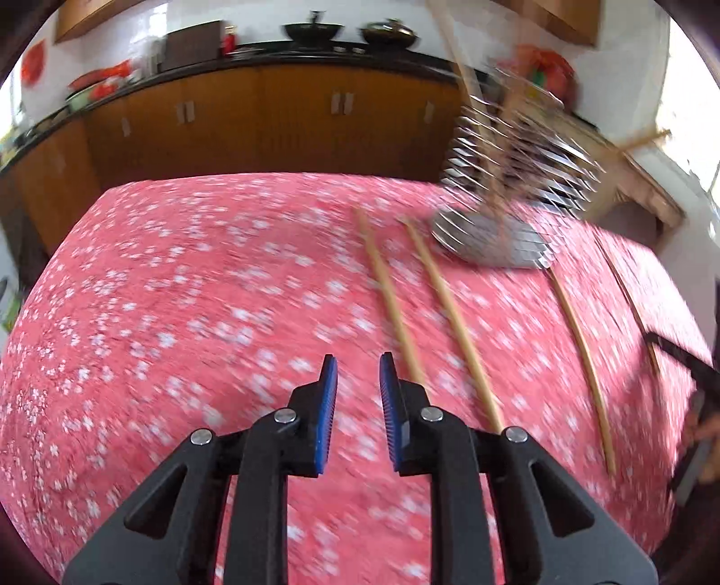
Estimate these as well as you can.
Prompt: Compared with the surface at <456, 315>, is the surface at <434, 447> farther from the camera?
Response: no

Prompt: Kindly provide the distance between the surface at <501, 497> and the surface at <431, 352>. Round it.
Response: Going straight from the surface at <501, 497> to the surface at <431, 352> covers 12 cm.

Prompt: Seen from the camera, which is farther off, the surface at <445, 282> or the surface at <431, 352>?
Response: In terms of distance to the camera, between the surface at <445, 282> and the surface at <431, 352> the larger belongs to the surface at <445, 282>.

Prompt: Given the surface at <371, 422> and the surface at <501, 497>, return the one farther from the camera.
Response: Of the surface at <371, 422> and the surface at <501, 497>, the more distant from the viewpoint is the surface at <371, 422>.

